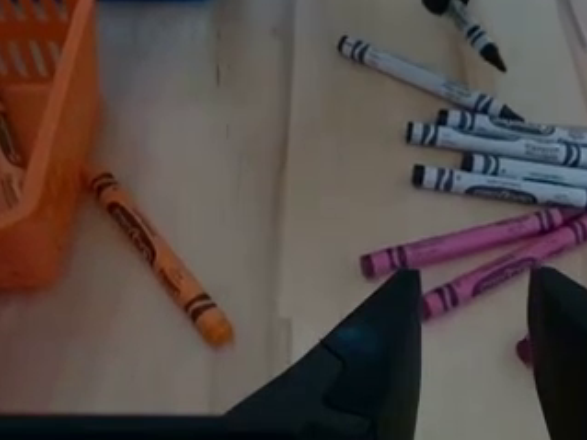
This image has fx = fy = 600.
In this photo, of point (157, 428) and point (510, 334), the one closer to the camera is point (157, 428).
The camera is separated from point (91, 50) by 21.4 cm.
Between point (289, 304) and point (348, 347), the one that comes first in depth is point (348, 347).
Point (251, 96) appears at a camera distance of 25.9 cm.
Relative to the camera, point (72, 127) sits at a depth of 20.4 cm.
